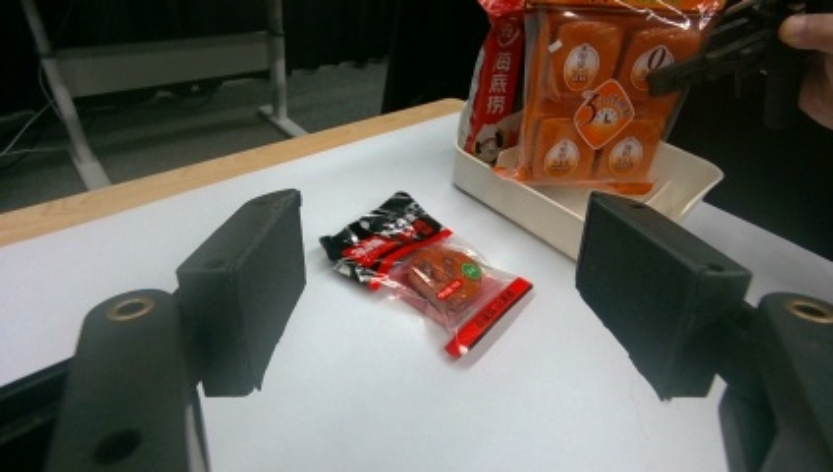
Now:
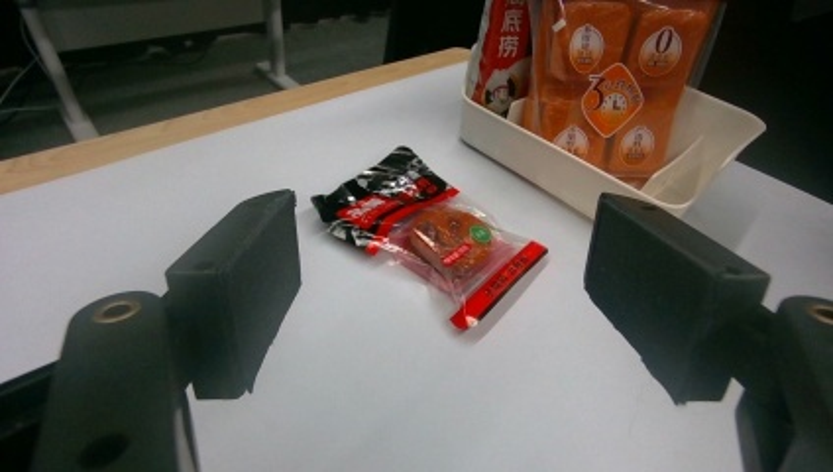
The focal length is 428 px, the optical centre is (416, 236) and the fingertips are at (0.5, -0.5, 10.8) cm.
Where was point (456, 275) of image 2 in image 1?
[449, 308]
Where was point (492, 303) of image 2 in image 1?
[482, 334]
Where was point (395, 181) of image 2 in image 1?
[394, 223]
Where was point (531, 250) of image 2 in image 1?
[517, 285]
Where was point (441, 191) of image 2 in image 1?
[435, 232]
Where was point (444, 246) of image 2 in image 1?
[439, 282]
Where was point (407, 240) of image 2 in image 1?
[406, 277]
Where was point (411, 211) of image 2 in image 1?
[409, 250]
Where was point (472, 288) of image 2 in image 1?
[464, 319]
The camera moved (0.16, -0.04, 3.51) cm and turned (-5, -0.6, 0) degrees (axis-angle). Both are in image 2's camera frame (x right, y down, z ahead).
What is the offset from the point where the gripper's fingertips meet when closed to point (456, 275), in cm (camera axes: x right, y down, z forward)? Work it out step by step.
Match in image 1: (449, 308)
Lens distortion: small
With the camera's turn undone = (449, 308) rotated by (5, 0.6, 0) degrees = (453, 270)
Parallax in y = 270 - 275 = -5 px, too small to triangulate
Estimated depth ~ 28.2 cm
Right of the camera = (x - centre x) * depth / focal length = (456 - 416) * 28.2 / 428 = 2.6 cm
Down from the camera = (y - centre y) * depth / focal length = (275 - 236) * 28.2 / 428 = 2.6 cm
From the fingertips = (right, down, depth) - fingertips = (2.6, 2.6, 28.2) - (0.5, -0.5, 10.8) = (2.1, 3.1, 17.4) cm
Would the fingertips close on that exact spot? no
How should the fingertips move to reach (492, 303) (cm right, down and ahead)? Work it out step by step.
Match in image 1: (482, 334)
Lens distortion: small
With the camera's turn undone = (482, 334) rotated by (5, 0.6, 0) degrees = (486, 295)
Parallax in y = 295 - 303 = -8 px, too small to triangulate
Estimated depth ~ 27.7 cm
Right of the camera = (x - centre x) * depth / focal length = (492 - 416) * 27.7 / 428 = 4.9 cm
Down from the camera = (y - centre y) * depth / focal length = (303 - 236) * 27.7 / 428 = 4.3 cm
From the fingertips = (right, down, depth) - fingertips = (4.9, 4.3, 27.7) - (0.5, -0.5, 10.8) = (4.4, 4.8, 16.9) cm
Would the fingertips close on that exact spot? no
